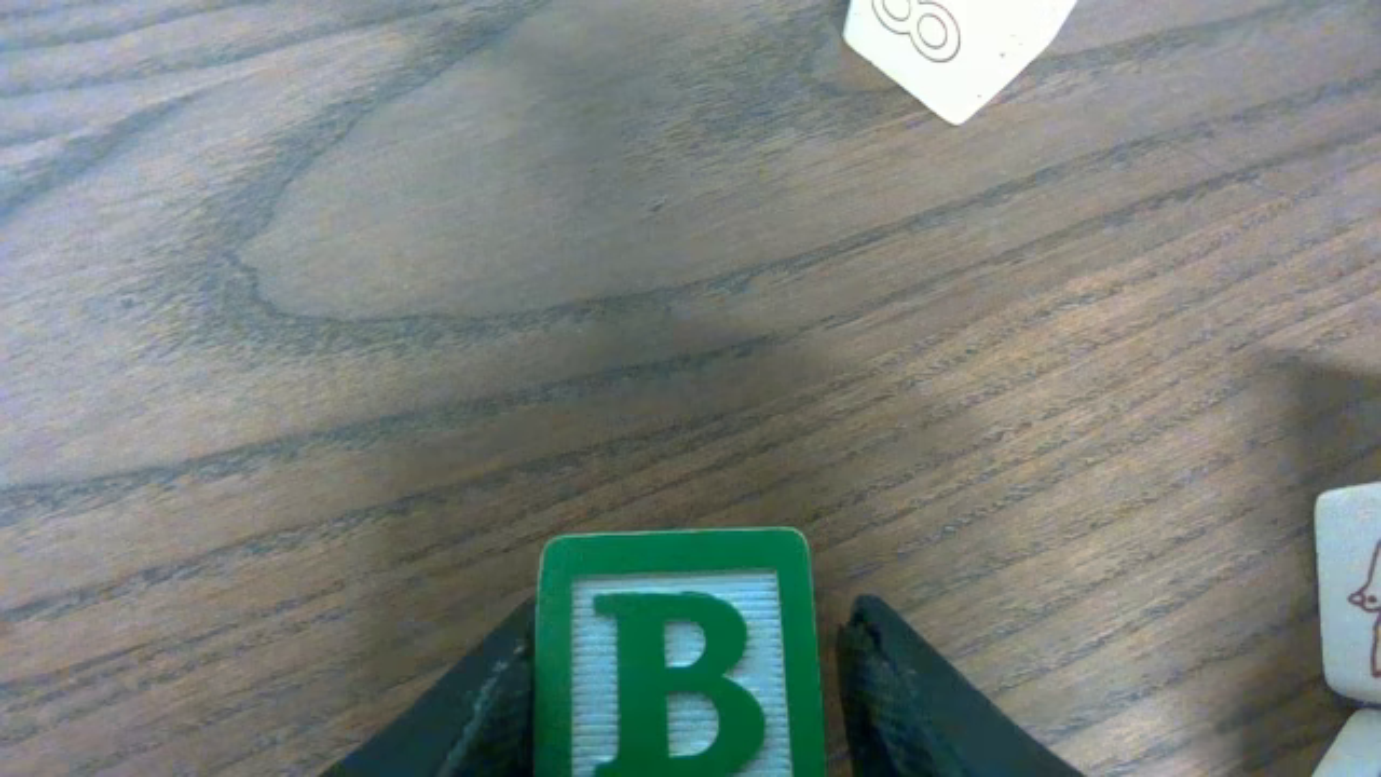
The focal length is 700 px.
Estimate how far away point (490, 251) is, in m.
0.122
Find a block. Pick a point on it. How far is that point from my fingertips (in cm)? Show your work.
Where the fingertips would meet: at (689, 637), depth ≈ 9.5 cm
Block: at (678, 659), depth ≈ 7.7 cm
Ahead = object depth − fingertip depth = 7.7 − 9.5 = -1.8 cm
Right of the fingertips ≈ -0.1 cm
Down from the fingertips ≈ -0.4 cm
Straight-line distance = √(ahead² + right² + down²) = √((-1.8)² + (-0.1)² + (-0.4)²) = 1.8 cm
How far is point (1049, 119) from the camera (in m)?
0.130
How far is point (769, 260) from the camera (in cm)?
12.1
